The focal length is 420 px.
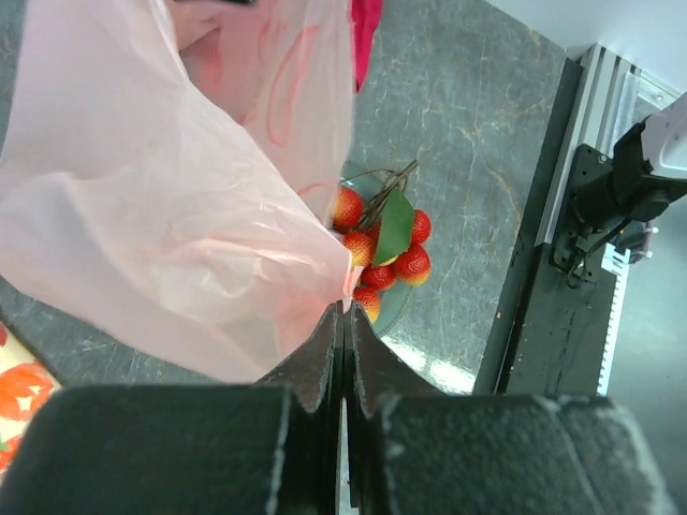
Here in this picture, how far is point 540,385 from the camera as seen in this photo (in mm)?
476

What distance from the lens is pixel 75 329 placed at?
0.37 m

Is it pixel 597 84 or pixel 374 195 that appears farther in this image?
pixel 597 84

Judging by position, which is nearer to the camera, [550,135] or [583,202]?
[583,202]

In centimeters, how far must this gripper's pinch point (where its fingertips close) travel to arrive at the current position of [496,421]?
11.8

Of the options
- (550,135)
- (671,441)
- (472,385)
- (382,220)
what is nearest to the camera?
(382,220)

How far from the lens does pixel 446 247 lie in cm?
49.7

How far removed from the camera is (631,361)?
1.705 feet

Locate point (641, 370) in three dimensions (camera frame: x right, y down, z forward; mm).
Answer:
(365, 140, 520)

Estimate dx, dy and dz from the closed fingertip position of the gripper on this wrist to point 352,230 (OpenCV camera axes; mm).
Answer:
(4, -46, 246)

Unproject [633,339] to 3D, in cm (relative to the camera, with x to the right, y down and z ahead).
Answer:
(36.1, 10.2, 52.9)

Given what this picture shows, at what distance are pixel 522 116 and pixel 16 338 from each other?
63.3cm

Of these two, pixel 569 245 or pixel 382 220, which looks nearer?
pixel 382 220

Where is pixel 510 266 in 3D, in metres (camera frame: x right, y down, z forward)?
(0.200, 0.009, 0.521)

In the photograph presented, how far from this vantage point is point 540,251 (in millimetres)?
531

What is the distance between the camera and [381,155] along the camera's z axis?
0.51 metres

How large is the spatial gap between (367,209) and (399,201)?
4.2 centimetres

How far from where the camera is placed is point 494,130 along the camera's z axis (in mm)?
566

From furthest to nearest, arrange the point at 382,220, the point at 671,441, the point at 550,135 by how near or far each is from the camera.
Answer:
the point at 550,135 → the point at 671,441 → the point at 382,220

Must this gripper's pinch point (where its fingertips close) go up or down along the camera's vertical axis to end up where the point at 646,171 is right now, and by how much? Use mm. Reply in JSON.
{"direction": "up", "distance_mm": 108}

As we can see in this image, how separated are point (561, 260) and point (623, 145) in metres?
0.15

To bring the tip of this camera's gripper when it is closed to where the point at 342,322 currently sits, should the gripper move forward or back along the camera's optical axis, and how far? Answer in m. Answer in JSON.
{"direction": "back", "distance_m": 0.025}

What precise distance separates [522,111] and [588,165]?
119mm

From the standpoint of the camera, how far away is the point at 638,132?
0.44 meters

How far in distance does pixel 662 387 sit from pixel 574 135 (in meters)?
0.35

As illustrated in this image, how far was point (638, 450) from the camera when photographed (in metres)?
0.03
